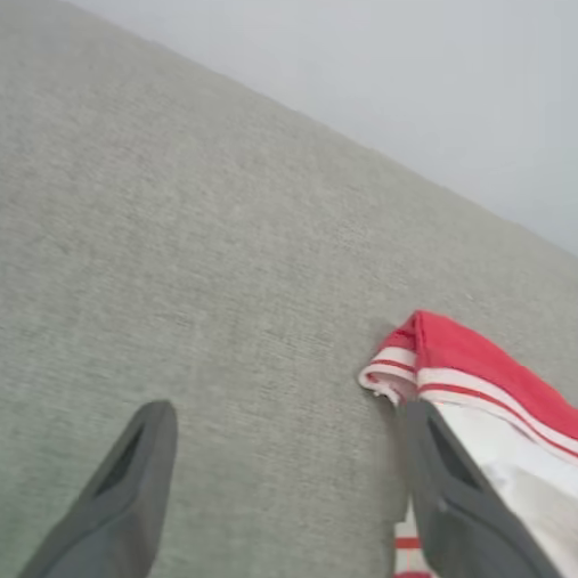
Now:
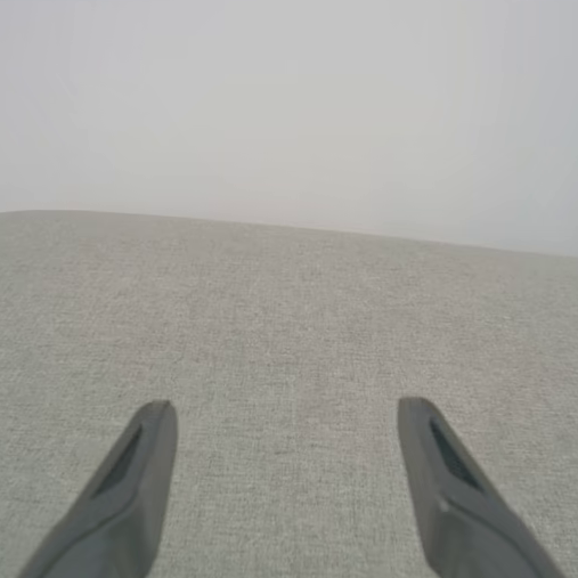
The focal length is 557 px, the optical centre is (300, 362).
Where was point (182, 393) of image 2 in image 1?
[31, 300]
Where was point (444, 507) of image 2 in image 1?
on the gripper
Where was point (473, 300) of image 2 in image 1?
[435, 261]
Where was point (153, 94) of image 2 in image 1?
out of view
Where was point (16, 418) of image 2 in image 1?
out of view
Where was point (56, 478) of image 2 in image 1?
out of view
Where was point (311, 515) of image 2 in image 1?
[188, 547]
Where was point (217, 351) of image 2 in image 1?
[100, 242]
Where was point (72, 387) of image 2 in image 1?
out of view
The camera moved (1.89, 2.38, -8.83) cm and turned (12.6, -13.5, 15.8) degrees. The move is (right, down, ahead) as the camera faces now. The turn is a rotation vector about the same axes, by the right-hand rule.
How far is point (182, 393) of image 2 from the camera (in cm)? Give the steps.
Same point in image 1: (31, 300)
Lens distortion: small
With the camera's turn undone = (31, 300) rotated by (-12.6, 13.5, -15.8) degrees = (186, 475)
Shift in y = 475 - 393 = 82 px
Pixels from centre = 475 - 362 = 113 px
Depth = (focal length × move down - pixels from centre × move ahead) / shift = (557 × 2.38 - 113 × (-8.83)) / 82 = (1325.66 - (-997.79)) / 82 = 2323.45 / 82 = 28.3 cm
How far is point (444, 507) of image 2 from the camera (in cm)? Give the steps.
Same point in image 1: it moves with the camera, so can't triangulate
Depth by eye ≈ 8.0 cm
